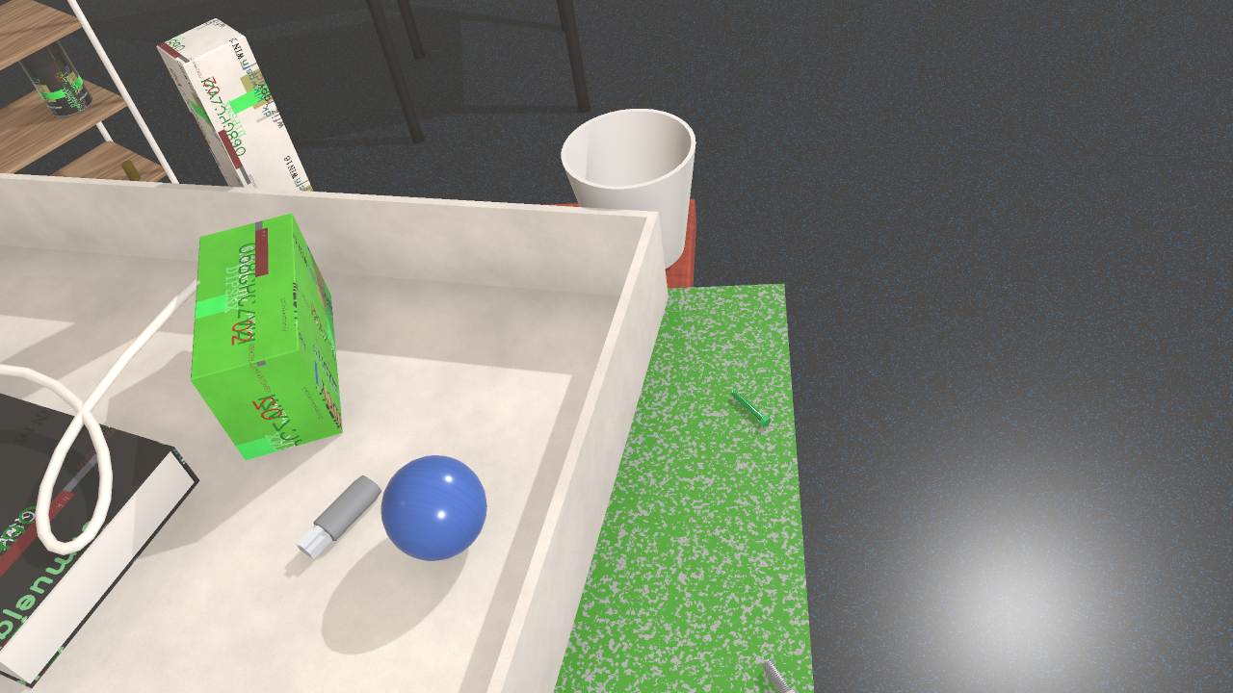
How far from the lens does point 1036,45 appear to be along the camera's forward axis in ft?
6.882

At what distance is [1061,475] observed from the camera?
134.9 cm

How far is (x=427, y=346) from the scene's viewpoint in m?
0.645

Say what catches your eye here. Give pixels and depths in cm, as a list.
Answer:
- ball (433,507): 49.0 cm

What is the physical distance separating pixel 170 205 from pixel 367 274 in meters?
0.152

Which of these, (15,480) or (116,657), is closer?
(116,657)

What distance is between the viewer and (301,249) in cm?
63.4

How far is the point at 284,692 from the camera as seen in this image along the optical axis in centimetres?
48.5

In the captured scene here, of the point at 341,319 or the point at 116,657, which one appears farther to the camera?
the point at 341,319

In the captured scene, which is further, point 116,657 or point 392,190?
point 392,190

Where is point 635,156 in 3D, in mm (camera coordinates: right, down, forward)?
(14, -137, 683)

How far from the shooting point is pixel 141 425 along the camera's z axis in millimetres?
626

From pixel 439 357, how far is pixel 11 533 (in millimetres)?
263

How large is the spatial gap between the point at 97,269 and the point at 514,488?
1.396 ft

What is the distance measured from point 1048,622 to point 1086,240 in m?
0.758

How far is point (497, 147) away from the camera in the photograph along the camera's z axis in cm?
208.3

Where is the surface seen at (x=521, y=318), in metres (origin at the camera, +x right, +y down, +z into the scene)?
(-0.065, -0.020, 0.652)

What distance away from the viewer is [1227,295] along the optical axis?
5.054ft
